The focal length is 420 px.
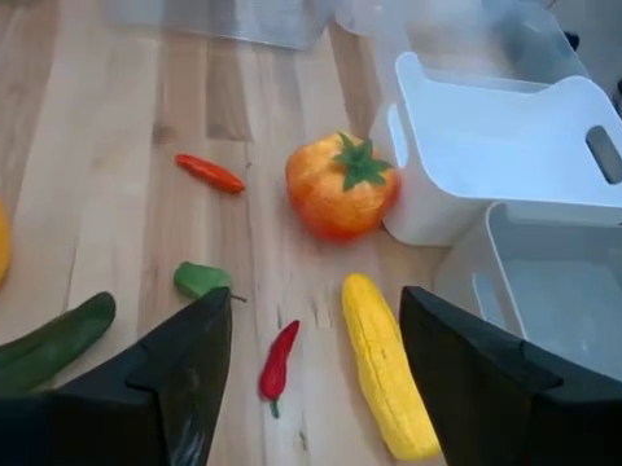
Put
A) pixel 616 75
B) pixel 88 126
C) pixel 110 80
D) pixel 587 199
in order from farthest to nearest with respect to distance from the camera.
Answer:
pixel 616 75, pixel 587 199, pixel 110 80, pixel 88 126

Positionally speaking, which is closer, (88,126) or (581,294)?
(88,126)

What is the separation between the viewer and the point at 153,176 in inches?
12.47

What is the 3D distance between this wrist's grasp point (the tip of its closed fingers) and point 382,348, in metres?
0.168

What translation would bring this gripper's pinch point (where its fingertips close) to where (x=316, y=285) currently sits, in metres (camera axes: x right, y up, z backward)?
(0.002, -0.019, -0.200)

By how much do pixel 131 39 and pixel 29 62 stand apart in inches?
3.58

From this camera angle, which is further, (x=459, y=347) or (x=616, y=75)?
(x=616, y=75)

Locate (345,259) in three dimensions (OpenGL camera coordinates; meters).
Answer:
(0.025, -0.020, -0.326)

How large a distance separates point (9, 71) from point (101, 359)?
257 millimetres

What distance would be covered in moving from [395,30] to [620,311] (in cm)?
36.1

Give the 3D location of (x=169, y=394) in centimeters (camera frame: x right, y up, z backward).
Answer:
(-2.1, -2.4, -6.1)

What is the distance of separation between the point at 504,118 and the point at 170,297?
34.7 cm

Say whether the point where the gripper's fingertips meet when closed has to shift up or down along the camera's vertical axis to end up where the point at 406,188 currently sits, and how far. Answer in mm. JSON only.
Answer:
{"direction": "up", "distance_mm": 51}

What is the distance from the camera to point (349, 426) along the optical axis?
0.267 meters

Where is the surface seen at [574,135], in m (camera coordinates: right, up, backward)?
(0.237, 0.089, -0.399)

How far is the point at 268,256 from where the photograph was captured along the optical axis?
310mm

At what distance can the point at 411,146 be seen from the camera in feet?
0.974

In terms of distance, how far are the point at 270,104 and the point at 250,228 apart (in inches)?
5.29

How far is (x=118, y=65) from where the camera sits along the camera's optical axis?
0.362 metres

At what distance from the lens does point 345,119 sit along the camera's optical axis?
1.318 ft

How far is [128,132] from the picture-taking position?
0.330 metres

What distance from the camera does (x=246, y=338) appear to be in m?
0.276

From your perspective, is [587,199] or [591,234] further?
[587,199]

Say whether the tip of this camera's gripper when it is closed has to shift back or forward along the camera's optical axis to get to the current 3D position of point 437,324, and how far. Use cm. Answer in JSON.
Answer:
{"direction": "back", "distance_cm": 2.2}

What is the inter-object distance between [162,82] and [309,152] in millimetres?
166

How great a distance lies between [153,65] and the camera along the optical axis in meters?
0.372

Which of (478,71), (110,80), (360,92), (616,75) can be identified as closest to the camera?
(110,80)
